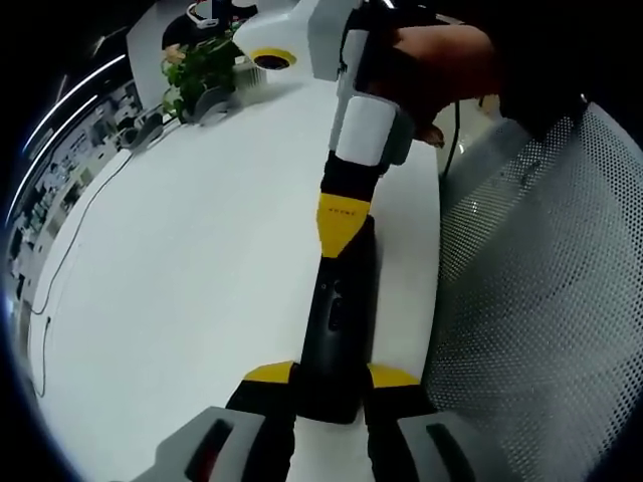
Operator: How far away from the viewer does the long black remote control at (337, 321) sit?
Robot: roughly 11.9 centimeters
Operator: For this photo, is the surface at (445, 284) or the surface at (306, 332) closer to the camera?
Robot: the surface at (306, 332)
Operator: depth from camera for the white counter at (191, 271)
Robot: roughly 16.1 centimeters
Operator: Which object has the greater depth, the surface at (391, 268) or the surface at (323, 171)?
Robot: the surface at (323, 171)
